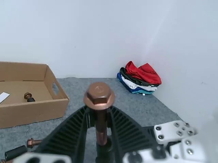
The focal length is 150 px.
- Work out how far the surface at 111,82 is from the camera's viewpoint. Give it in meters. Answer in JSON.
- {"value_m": 0.742}
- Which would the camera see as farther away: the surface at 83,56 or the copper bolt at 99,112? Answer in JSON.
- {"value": "surface at 83,56"}
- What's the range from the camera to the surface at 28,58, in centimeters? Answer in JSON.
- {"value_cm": 49.4}
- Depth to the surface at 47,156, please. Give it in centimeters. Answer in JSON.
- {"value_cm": 7.3}
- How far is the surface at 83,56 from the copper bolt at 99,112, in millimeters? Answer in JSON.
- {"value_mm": 520}
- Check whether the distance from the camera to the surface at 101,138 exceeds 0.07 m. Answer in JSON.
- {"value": true}
